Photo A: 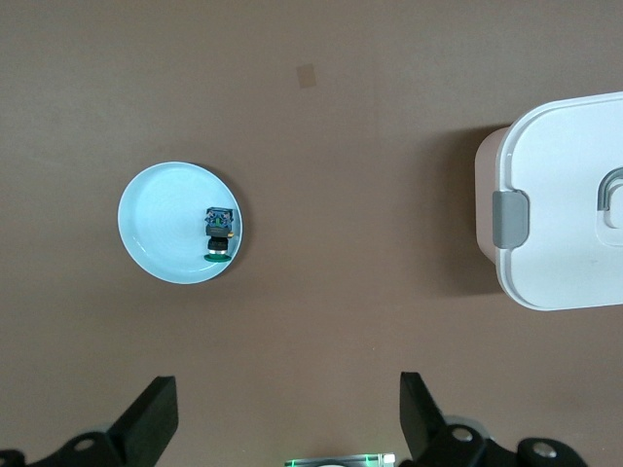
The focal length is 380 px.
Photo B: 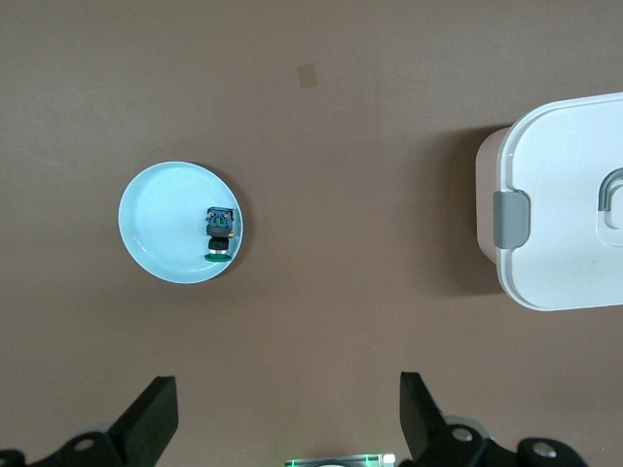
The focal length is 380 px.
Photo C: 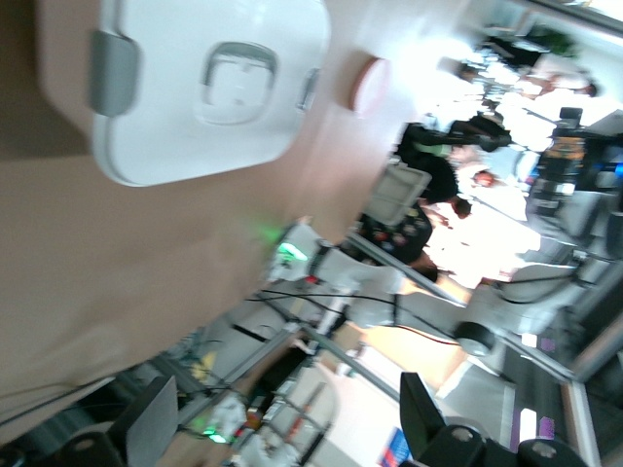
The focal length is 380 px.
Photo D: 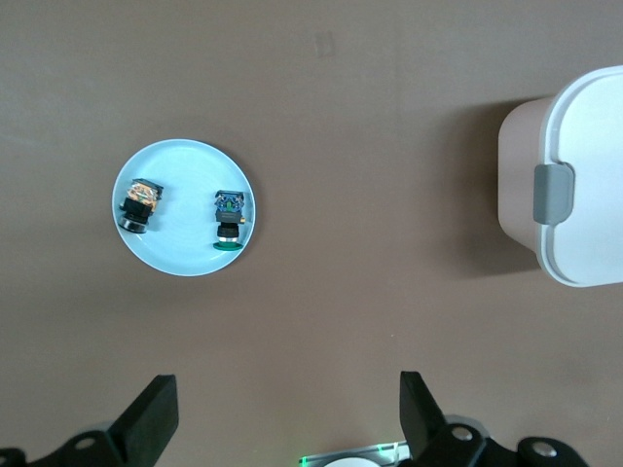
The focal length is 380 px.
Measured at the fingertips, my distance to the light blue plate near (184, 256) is 41 cm.
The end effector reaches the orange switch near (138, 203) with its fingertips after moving 21 cm to the left, 8 cm up and 32 cm forward.
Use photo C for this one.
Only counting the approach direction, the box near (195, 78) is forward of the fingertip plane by 23 cm.
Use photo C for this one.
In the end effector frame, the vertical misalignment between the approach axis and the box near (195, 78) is 20 cm up.
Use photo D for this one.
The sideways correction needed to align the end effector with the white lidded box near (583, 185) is 29 cm to the right.
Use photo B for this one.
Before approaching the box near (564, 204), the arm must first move 28 cm to the right and 8 cm up.
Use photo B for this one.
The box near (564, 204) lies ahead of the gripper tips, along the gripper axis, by 25 cm.
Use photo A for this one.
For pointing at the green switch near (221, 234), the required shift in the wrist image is up.
